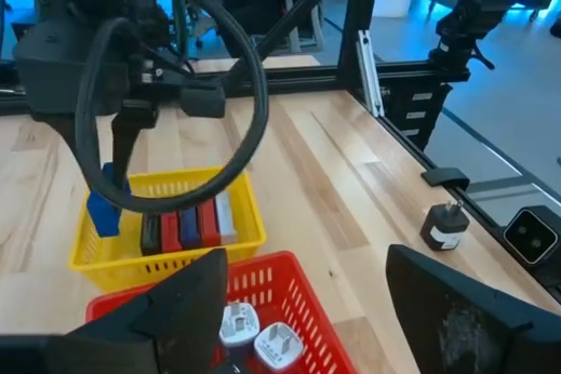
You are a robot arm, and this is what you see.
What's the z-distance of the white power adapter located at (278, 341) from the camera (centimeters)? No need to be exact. 25 centimeters
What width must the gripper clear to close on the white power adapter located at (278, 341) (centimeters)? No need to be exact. 3 centimeters
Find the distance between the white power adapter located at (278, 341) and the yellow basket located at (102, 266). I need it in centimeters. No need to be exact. 14 centimeters
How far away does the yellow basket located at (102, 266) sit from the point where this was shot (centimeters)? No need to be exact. 26 centimeters
